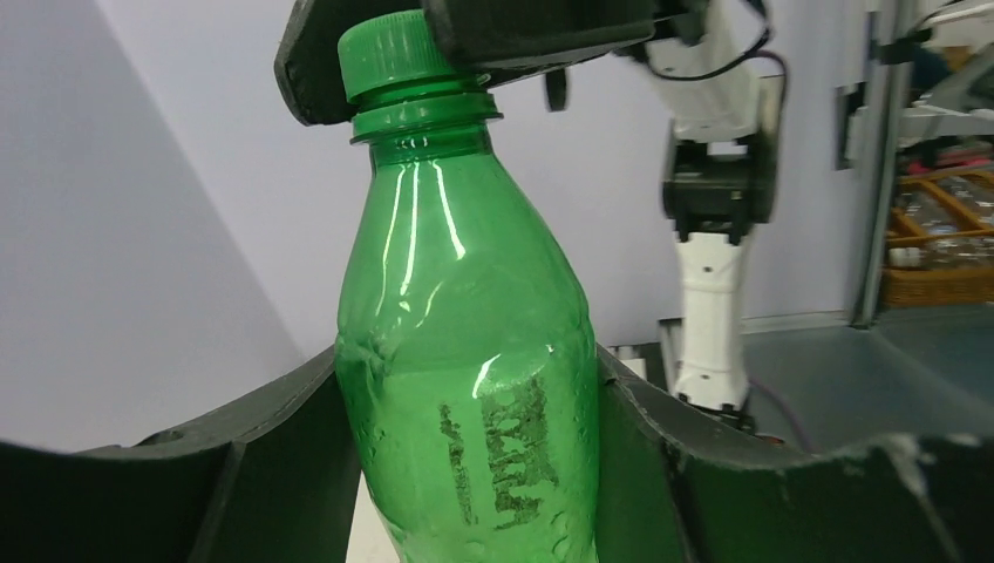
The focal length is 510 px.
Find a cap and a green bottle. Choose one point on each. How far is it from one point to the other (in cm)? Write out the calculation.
Cap: at (388, 52), depth ≈ 8.9 cm
Green bottle: at (467, 360), depth ≈ 9.2 cm
Offset across the image ≈ 5.6 cm
Depth offset = 9.2 - 8.9 = 0.3 cm
Straight-line distance = sqrt(offset across the image^2 + depth offset^2) = sqrt(5.6^2 + 0.3^2) = 5.6 cm
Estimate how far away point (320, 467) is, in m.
0.10
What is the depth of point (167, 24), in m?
0.76
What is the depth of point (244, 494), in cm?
7.0
